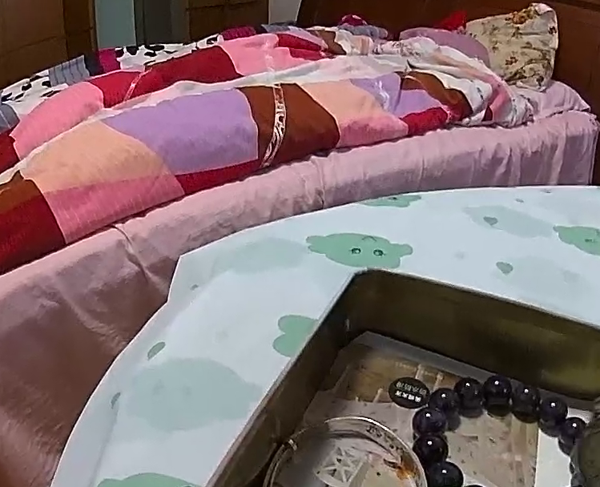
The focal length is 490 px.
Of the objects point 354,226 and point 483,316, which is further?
point 354,226

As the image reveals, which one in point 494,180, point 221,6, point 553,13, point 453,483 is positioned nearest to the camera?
point 453,483

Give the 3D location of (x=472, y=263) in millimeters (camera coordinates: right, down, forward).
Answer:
(111, 10, 310)

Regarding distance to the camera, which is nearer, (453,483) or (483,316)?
(453,483)

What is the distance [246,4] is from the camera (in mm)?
3277

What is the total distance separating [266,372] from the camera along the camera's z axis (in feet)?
0.723

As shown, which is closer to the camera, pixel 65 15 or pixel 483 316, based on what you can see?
pixel 483 316

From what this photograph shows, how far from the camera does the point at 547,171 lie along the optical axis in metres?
1.306

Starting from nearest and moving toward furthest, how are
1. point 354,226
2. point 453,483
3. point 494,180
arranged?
point 453,483 → point 354,226 → point 494,180

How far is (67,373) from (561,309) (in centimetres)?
67.3

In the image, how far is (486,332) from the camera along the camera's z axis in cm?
21.0

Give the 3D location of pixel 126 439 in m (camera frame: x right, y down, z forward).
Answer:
(-0.076, 0.078, 0.189)

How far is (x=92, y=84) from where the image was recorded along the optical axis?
0.994 meters

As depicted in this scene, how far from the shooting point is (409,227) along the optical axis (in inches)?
13.72

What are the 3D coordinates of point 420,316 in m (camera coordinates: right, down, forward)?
(0.056, 0.033, 0.222)

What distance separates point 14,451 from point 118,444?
2.026 ft

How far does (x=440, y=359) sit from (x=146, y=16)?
3862 mm

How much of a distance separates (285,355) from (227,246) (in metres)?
0.131

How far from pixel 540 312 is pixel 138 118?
782mm

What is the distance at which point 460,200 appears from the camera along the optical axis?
386mm

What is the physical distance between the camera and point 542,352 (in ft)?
0.658

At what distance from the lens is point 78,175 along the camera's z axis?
72.0 centimetres
